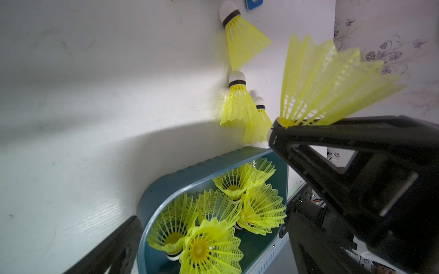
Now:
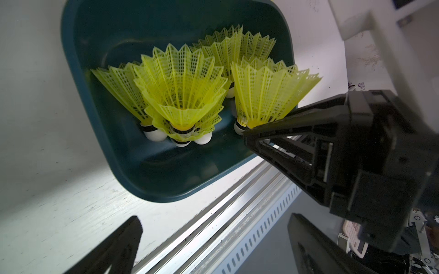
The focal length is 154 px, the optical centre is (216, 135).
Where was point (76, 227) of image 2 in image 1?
out of view
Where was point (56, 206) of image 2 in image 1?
out of view
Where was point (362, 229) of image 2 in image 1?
moved
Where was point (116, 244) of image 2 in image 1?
on the gripper
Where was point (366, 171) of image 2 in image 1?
moved
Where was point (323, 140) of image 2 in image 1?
moved
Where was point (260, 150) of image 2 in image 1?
moved
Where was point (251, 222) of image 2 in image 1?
out of view
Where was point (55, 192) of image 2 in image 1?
out of view
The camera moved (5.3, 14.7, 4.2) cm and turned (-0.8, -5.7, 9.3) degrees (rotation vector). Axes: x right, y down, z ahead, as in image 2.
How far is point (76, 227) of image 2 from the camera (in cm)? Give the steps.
In image 1: out of view, so can't triangulate
Estimated depth ~ 14.6 cm
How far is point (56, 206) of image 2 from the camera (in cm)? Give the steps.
In image 1: out of view, so can't triangulate
Estimated depth ~ 13.7 cm
